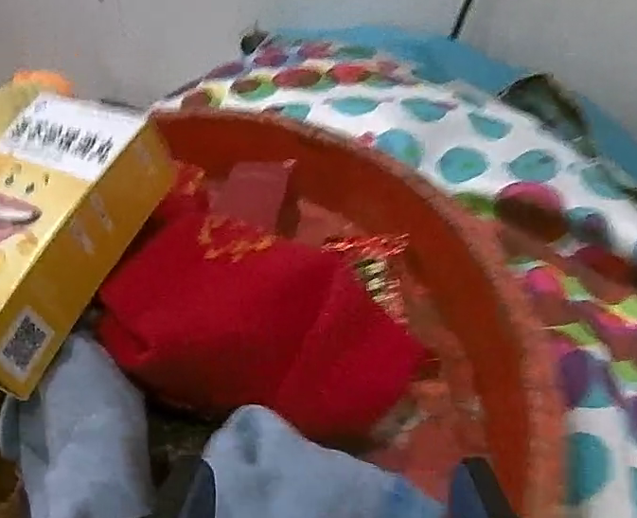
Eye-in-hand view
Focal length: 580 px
(1) Give me the depth of the spot at pixel [198, 405]. Answer in m.
Solution: 0.169
(2) How far off is the spot at pixel [30, 243] from whoever took this picture, in m?
Solution: 0.142
(3) From where the camera sits, does the spot at pixel [30, 250] lie nearer than the spot at pixel [6, 434]? Write 1 for yes and 0 for no.
Solution: 1
